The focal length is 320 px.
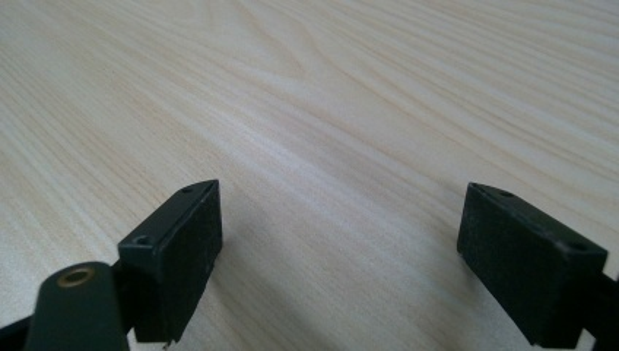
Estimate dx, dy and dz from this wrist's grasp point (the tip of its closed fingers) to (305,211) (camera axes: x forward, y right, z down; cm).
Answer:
(-0.1, -1.0, 0.6)

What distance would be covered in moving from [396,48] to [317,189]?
0.08 meters

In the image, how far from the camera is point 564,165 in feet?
0.39

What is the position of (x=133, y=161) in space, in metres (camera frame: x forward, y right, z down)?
(0.121, -0.067, -0.005)

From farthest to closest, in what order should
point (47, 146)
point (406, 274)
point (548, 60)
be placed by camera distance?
point (548, 60) → point (47, 146) → point (406, 274)

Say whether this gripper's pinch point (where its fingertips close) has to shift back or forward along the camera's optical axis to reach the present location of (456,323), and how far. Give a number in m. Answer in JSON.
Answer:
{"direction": "back", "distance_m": 0.018}

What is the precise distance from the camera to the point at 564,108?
5.24 inches

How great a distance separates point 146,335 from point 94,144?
94mm

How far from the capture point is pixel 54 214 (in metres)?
0.11

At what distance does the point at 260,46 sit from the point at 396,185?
93mm

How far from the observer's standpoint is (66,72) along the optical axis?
0.473ft

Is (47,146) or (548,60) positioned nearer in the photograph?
(47,146)

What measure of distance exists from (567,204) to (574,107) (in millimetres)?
48

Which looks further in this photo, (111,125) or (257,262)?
(111,125)

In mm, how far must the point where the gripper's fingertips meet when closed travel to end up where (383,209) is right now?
18

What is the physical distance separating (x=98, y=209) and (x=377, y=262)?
9.9cm

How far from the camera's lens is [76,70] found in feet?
0.47

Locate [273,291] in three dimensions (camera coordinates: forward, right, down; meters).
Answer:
(0.099, -0.011, 0.036)

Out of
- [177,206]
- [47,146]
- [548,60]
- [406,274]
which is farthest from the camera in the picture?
[548,60]

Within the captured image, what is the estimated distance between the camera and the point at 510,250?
0.234 feet

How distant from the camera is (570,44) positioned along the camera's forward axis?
5.96 inches

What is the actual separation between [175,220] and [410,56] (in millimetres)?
130

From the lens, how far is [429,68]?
0.14 m

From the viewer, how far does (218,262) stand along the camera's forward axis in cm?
10.4

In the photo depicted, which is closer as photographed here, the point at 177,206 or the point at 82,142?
the point at 177,206

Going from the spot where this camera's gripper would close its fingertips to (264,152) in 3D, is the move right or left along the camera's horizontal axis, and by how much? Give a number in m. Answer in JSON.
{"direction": "left", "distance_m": 0.026}

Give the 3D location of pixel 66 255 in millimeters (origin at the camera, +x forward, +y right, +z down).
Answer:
(104, -80, 26)
